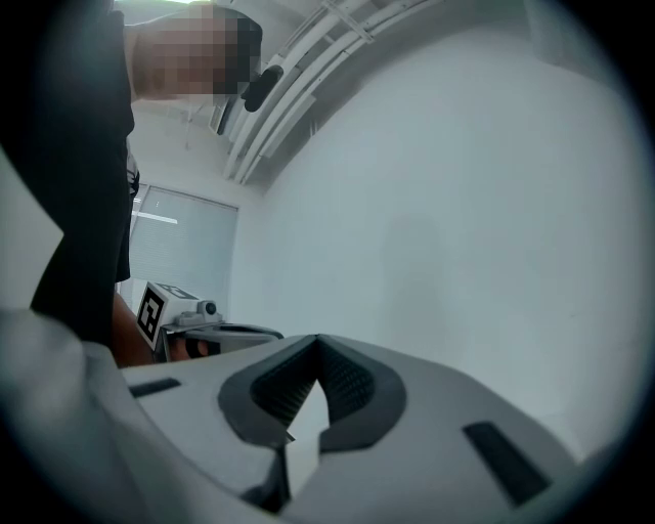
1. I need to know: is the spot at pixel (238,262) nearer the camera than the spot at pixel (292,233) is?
No
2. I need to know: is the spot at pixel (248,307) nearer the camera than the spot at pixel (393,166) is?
No
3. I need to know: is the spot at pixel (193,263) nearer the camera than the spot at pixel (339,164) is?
No
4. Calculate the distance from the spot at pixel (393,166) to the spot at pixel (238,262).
Roughly 159.6 centimeters
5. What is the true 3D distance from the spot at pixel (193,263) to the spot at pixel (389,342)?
Roughly 169.4 centimeters
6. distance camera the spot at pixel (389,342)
Roughly 52.3 centimeters
